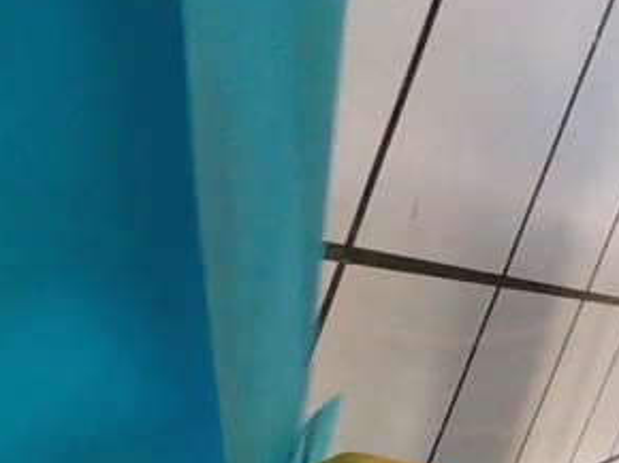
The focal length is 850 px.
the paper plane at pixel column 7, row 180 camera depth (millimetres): 100
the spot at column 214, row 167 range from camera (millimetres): 137
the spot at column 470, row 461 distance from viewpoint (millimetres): 317
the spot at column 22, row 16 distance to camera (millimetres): 96
